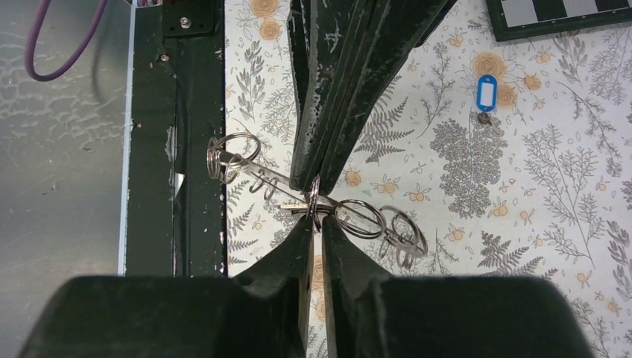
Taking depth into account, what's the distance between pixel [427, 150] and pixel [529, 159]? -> 12.0 centimetres
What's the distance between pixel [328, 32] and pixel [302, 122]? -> 3.0 centimetres
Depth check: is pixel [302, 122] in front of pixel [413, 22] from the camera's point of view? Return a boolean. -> False
